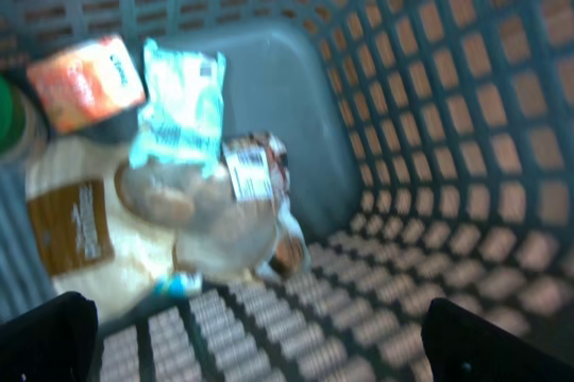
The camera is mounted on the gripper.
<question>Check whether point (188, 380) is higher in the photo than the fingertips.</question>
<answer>no</answer>
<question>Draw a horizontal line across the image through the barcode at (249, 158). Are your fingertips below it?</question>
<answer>yes</answer>
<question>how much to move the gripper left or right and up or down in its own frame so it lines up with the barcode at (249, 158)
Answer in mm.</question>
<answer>left: 7 mm and down: 42 mm</answer>
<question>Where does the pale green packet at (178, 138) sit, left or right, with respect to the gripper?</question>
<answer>left</answer>
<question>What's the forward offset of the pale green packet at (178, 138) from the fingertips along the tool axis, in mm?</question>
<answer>223 mm</answer>
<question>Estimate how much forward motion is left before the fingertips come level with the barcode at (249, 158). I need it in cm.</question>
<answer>23.4 cm</answer>
